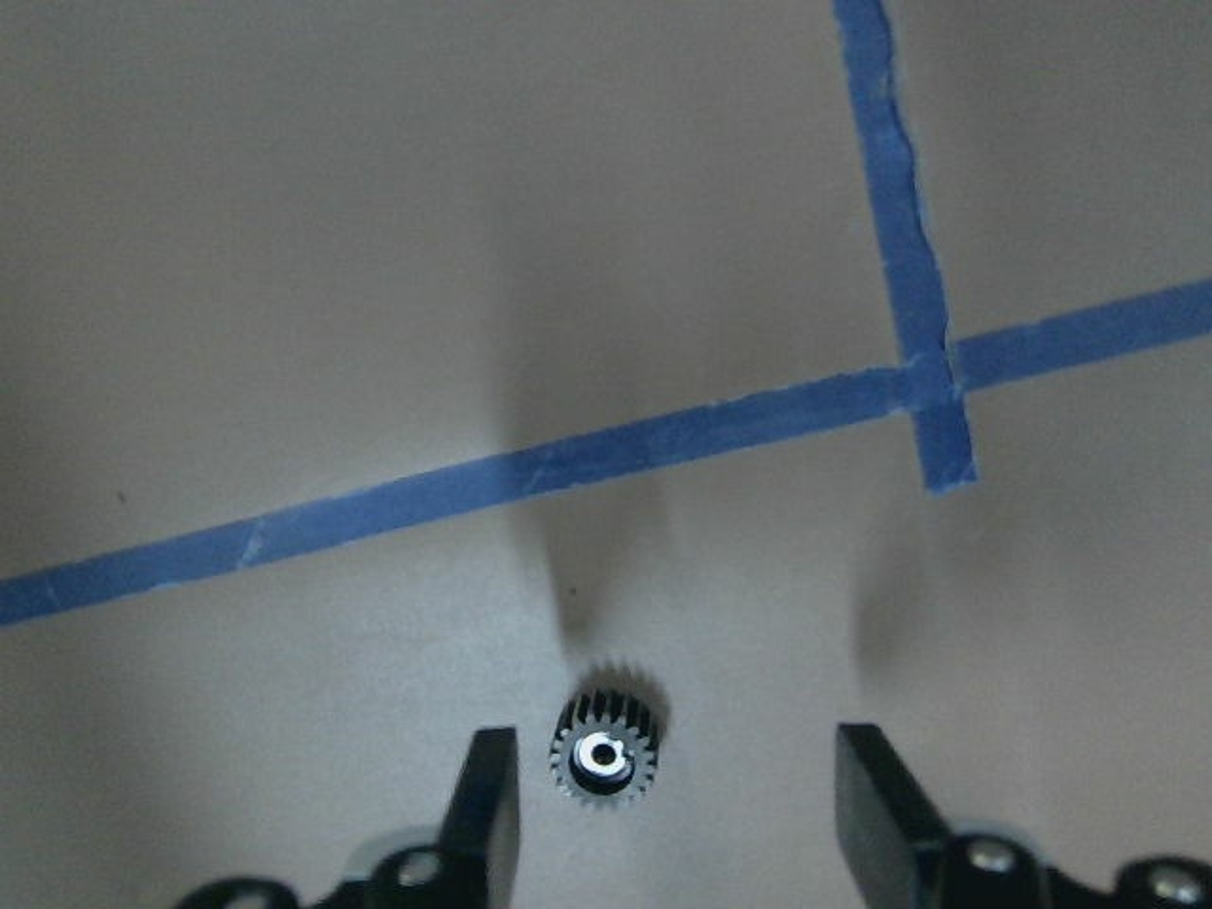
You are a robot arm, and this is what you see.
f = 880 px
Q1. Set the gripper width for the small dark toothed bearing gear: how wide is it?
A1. About 22 mm.

